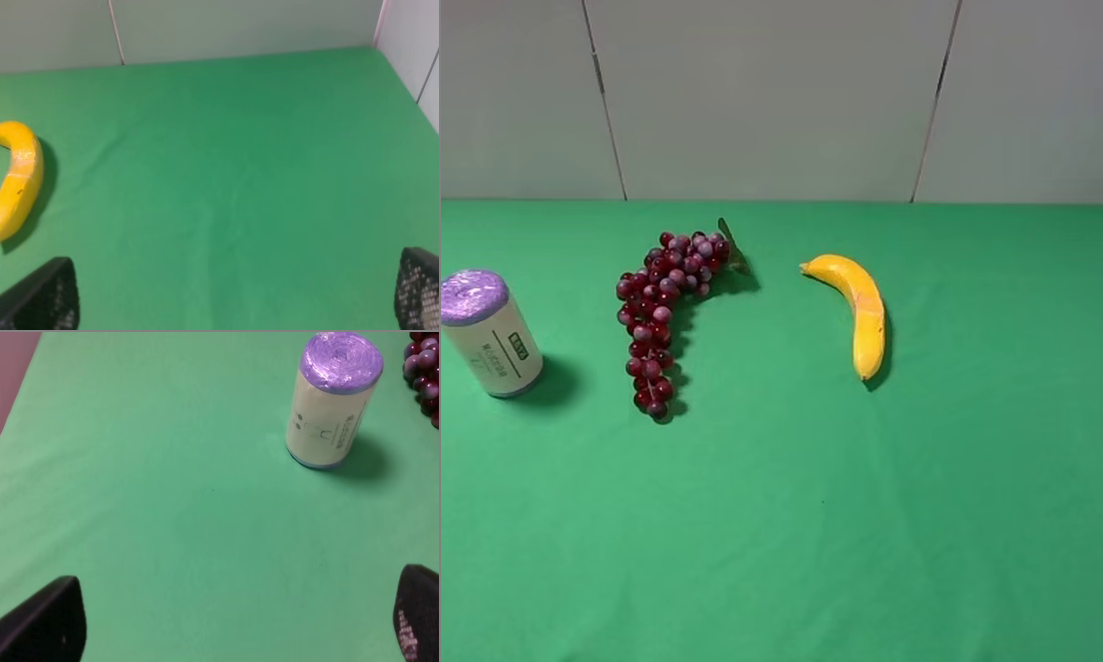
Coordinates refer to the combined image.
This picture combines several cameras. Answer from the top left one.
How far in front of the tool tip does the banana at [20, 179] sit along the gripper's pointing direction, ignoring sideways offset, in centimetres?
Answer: 32cm
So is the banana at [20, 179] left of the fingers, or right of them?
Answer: Left
